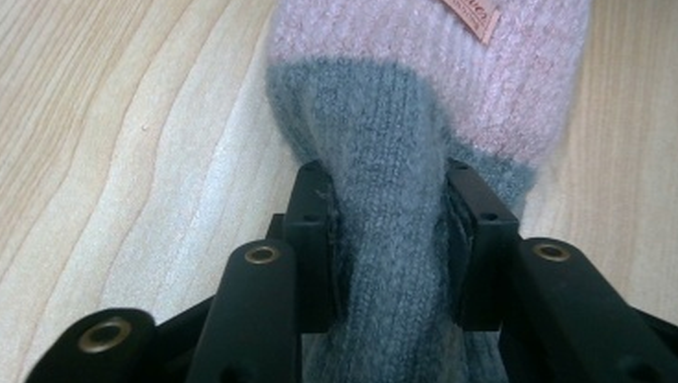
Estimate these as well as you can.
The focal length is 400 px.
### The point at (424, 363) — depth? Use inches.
approximately 3.2 in

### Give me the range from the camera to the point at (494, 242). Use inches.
approximately 3.0 in

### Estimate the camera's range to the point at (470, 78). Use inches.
approximately 4.0 in

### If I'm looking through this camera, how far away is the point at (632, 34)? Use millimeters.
approximately 141 mm

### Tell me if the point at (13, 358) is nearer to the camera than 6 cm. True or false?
false

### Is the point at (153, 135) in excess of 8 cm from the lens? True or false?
true

